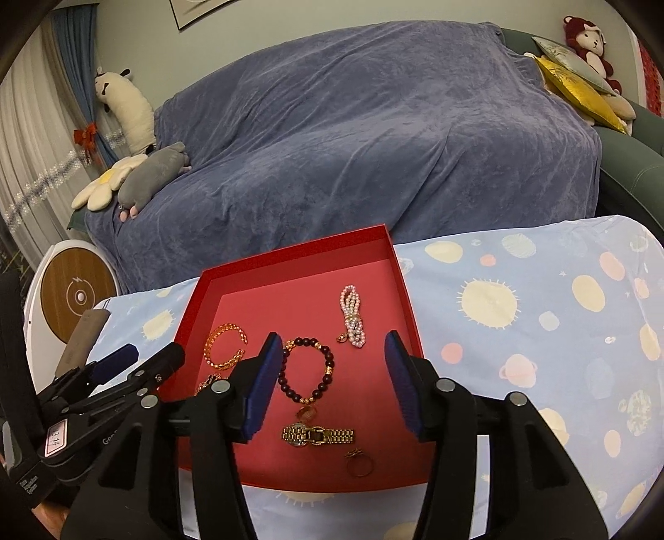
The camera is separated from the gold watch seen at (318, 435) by 17.0 centimetres.
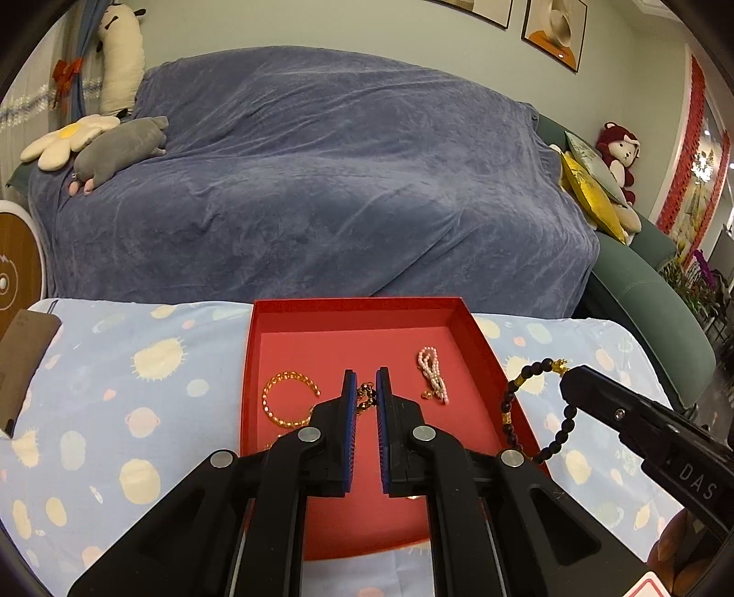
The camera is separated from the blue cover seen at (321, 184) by 69.6 centimetres.
